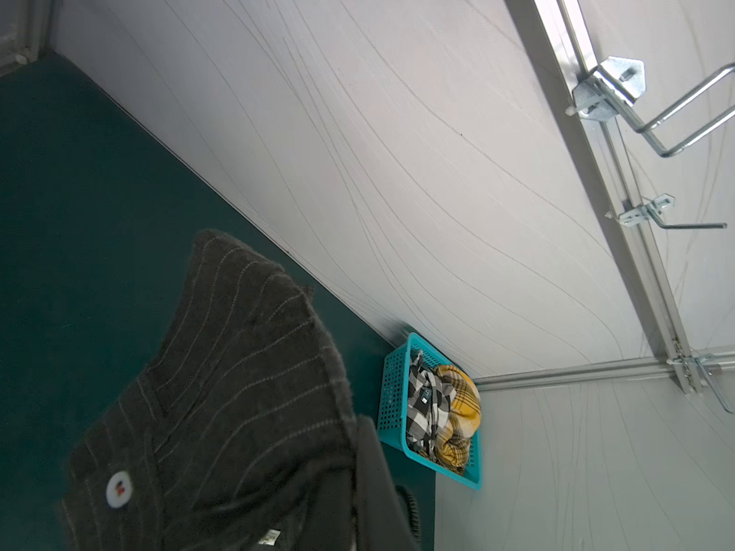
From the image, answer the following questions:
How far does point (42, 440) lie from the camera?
328 millimetres

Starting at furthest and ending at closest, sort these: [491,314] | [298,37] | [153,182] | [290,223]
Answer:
[491,314] > [290,223] > [153,182] > [298,37]

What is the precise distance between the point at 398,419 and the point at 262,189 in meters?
0.526

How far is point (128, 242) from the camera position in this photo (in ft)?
1.469

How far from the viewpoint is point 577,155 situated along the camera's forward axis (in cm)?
44.4

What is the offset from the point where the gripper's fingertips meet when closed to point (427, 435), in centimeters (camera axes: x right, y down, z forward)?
(13.9, 28.9, 61.6)

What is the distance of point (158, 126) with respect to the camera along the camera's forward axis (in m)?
0.503

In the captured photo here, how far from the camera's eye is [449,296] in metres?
0.698

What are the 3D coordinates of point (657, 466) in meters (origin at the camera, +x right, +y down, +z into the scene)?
(0.579, 0.358, 0.660)

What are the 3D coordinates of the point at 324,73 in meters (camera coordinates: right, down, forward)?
(-0.059, -0.253, 0.404)

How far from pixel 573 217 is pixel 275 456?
56.9 centimetres

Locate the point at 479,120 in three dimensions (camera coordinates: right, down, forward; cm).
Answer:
(15.1, -19.9, 42.5)

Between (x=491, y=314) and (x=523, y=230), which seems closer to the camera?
(x=523, y=230)

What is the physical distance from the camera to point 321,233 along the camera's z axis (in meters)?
0.624

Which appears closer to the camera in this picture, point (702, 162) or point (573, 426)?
point (702, 162)

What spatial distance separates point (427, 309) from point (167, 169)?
0.601m

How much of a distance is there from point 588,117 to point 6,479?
0.738 m

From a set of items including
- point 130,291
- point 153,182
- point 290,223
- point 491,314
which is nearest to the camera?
point 130,291

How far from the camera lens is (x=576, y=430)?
764 mm

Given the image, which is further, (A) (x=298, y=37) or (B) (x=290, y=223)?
(B) (x=290, y=223)

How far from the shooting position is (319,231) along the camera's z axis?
619 millimetres

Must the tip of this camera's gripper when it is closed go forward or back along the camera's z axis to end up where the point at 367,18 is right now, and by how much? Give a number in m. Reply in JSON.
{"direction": "forward", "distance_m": 0.266}

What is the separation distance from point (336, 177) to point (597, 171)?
0.381m

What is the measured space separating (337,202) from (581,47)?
376mm

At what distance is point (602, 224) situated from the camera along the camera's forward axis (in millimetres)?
516

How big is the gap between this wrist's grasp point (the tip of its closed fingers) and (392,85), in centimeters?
42.5

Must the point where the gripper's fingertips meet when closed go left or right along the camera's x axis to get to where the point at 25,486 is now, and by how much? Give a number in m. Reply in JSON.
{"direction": "left", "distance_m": 0.358}
